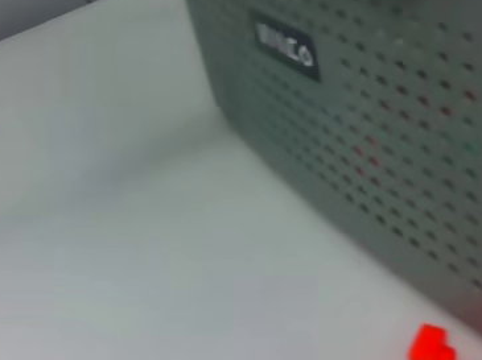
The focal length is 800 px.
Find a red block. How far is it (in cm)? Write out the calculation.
Pixel: (431, 355)
Edges: (408, 352), (456, 352)
Span in pixels = 456 - 408 = 48 px
Physical span ≈ 1.8 cm
Depth = focal length * physical span / span in pixels = 800 * 1.8 / 48 = 30.0 cm
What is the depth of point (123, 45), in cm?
61.1
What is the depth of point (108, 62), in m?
0.59
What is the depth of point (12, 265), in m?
0.44
